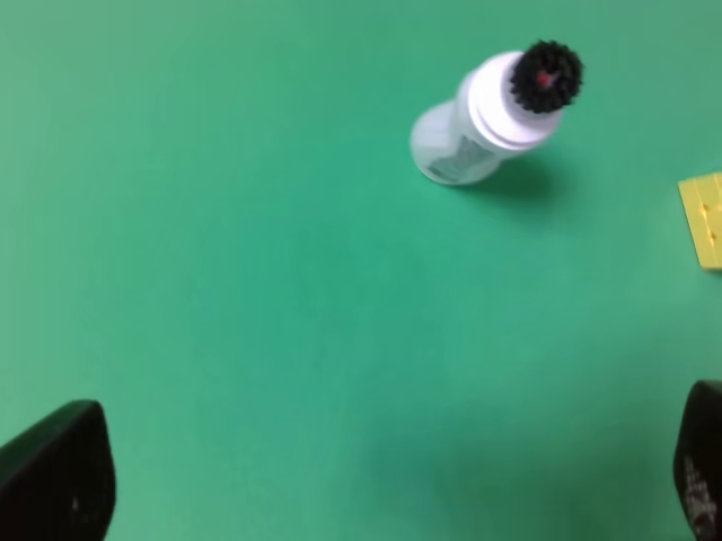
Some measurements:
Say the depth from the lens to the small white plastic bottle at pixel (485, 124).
approx. 286 mm

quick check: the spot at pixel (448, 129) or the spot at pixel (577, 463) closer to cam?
the spot at pixel (448, 129)

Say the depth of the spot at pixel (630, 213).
approx. 421 mm

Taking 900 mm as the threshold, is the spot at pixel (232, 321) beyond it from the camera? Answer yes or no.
no

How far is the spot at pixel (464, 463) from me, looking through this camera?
approx. 404 mm

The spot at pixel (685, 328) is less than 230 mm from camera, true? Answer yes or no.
no

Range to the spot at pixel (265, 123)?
approx. 391 mm

